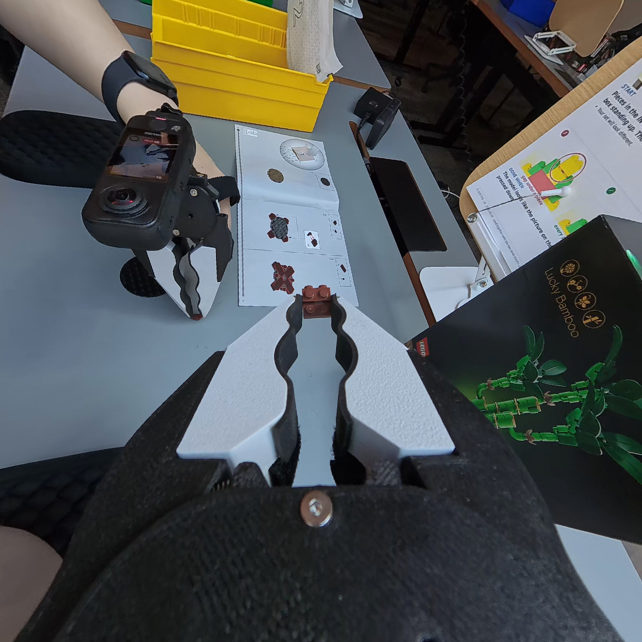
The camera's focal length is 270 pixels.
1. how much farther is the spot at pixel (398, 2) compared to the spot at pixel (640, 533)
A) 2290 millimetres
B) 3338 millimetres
B) 3338 millimetres
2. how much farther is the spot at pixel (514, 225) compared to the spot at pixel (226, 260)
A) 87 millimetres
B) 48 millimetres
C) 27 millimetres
B) 48 millimetres
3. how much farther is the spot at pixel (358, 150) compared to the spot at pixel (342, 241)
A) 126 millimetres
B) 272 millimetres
A) 126 millimetres
